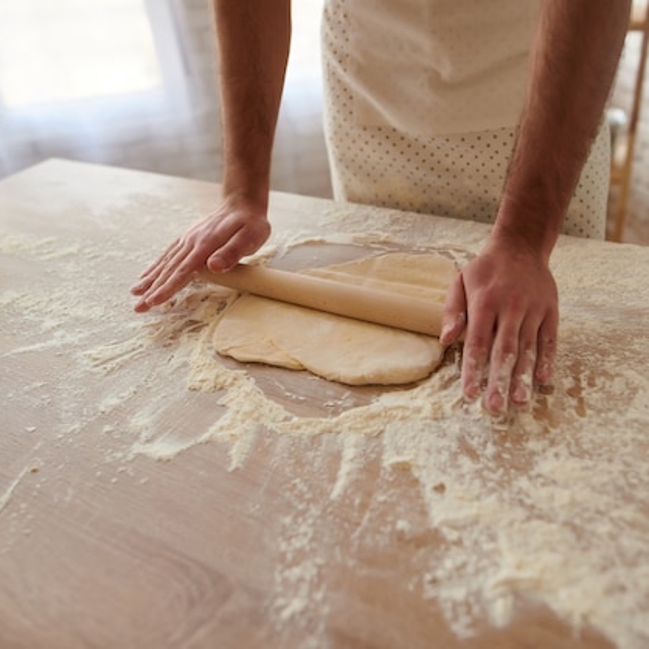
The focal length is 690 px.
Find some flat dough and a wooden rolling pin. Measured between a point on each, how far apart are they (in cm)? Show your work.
Flat dough: at (339, 331), depth ≈ 69.0 cm
Wooden rolling pin: at (334, 298), depth ≈ 70.5 cm
Gap across the image ≈ 3.4 cm
Depth gap = 70.5 - 69.0 = 1.5 cm
Straight-line distance = √(gap across the image² + depth gap²) = √(3.4² + 1.5²) = 3.7 cm
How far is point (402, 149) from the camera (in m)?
0.918
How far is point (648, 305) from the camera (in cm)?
67.5
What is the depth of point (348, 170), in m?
0.985
